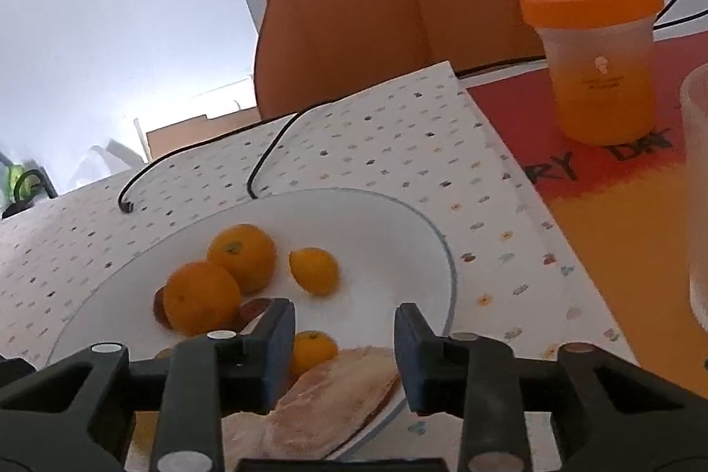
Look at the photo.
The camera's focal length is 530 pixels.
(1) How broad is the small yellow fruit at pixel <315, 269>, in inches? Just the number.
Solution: 1.0
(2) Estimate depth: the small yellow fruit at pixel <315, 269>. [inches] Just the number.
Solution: 10.3
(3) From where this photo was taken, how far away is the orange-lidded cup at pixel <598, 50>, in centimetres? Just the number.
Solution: 29.5
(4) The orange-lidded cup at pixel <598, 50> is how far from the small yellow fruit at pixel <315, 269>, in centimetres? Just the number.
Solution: 21.6
